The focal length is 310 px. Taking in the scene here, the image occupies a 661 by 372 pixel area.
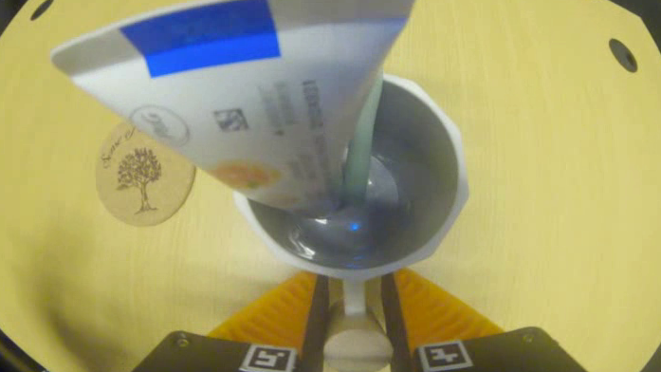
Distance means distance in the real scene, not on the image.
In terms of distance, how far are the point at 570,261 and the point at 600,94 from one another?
18.7 cm

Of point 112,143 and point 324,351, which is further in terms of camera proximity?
point 112,143

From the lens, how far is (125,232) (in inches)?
7.24

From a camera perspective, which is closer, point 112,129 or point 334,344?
point 334,344

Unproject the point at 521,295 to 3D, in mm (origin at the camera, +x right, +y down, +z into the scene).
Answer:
(131, 95, 174)

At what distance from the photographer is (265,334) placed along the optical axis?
0.306ft

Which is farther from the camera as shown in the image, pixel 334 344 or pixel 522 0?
pixel 522 0

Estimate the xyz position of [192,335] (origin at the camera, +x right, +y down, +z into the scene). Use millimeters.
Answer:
(-44, 56, 80)

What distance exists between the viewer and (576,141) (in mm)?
192

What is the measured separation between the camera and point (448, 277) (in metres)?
0.18

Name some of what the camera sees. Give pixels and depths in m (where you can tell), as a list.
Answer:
- round cork coaster (143, 172): 0.188 m
- white cup (447, 171): 0.102 m
- toothpaste tube (241, 84)

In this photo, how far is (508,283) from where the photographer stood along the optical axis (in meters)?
0.18

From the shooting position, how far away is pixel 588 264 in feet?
0.57

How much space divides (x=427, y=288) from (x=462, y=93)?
0.16 m

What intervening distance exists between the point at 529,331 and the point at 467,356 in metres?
0.02

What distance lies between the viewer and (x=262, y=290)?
0.18 metres

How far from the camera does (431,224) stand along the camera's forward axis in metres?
0.10

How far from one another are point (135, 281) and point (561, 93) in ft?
1.26
